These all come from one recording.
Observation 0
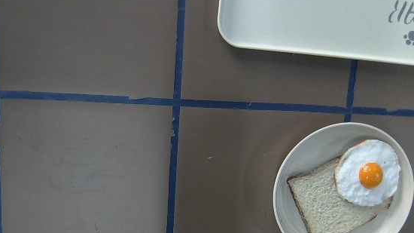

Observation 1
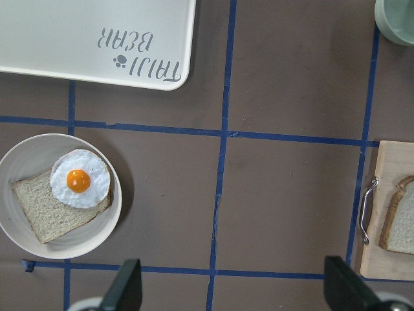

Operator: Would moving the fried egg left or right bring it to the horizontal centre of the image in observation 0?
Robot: left
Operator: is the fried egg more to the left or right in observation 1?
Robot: left
